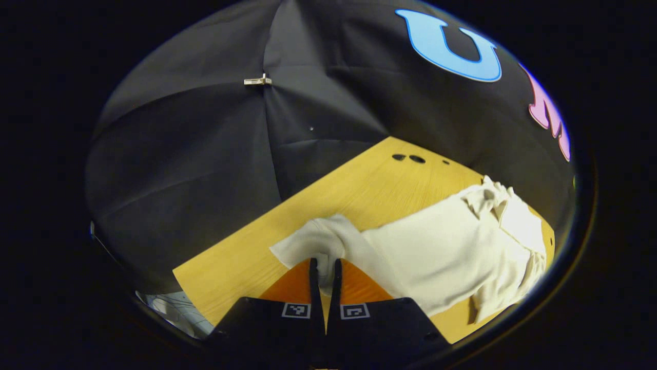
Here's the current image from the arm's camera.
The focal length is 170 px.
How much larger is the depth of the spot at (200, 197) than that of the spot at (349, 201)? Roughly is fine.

20 centimetres

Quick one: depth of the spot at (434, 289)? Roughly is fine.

13 centimetres

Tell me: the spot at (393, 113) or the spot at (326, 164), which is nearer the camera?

the spot at (393, 113)

